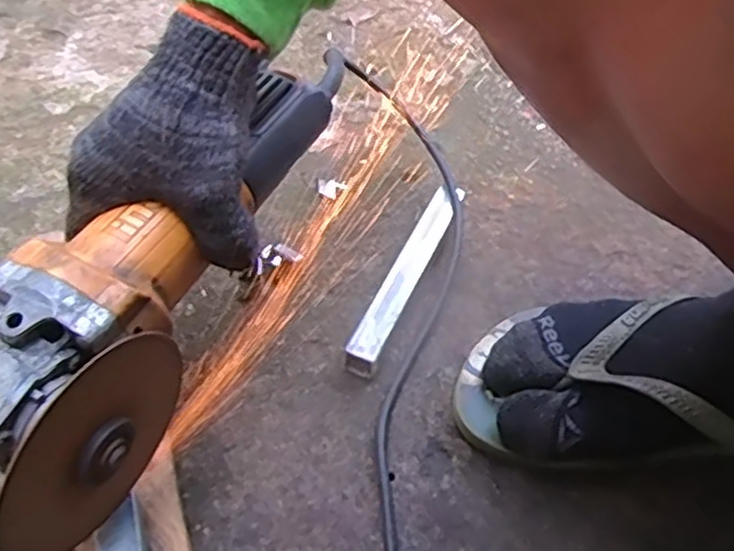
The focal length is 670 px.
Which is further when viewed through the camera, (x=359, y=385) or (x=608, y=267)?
(x=608, y=267)

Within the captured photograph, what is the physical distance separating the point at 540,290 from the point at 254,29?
0.259 m

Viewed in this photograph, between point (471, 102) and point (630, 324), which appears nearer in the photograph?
point (630, 324)

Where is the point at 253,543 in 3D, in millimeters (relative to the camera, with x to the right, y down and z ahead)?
(-58, 137, 353)

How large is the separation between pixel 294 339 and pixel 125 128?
0.554 ft

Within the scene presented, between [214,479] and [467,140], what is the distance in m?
0.343

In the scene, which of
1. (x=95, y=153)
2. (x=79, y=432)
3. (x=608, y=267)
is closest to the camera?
(x=79, y=432)

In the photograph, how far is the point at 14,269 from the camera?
0.986 ft

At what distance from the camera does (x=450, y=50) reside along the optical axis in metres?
0.653

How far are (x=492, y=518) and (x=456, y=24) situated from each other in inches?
19.50

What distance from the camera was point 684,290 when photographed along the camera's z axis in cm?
47.5

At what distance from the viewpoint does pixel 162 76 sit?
12.56 inches

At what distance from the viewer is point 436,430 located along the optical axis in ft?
1.305

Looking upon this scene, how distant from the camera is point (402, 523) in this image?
363 millimetres

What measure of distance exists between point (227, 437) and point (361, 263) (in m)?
0.151

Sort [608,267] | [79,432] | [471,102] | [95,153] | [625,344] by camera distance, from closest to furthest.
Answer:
1. [79,432]
2. [95,153]
3. [625,344]
4. [608,267]
5. [471,102]

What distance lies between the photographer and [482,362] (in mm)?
411

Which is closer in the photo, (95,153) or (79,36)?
(95,153)

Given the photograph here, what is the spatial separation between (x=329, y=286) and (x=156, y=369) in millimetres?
173

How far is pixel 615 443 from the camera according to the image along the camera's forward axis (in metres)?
0.371

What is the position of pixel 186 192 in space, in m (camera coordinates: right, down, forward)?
(-0.085, -0.039, 0.319)

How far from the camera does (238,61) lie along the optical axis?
32.3 centimetres

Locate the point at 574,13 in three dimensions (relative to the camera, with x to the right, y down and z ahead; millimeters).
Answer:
(48, -61, 154)
